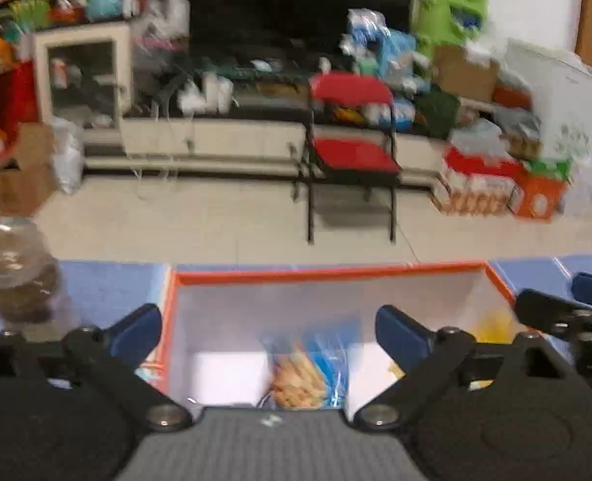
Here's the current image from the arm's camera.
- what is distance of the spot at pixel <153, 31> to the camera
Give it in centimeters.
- approx. 124.8 centimeters
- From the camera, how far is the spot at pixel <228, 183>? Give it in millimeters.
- approx. 1474 millimeters
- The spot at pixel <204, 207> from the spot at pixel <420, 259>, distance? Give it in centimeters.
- approx. 79.6 centimeters
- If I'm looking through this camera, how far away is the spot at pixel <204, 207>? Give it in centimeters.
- approx. 130.9 centimeters
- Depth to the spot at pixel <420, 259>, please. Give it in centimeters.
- approx. 119.8 centimeters
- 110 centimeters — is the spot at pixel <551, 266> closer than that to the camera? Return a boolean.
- true
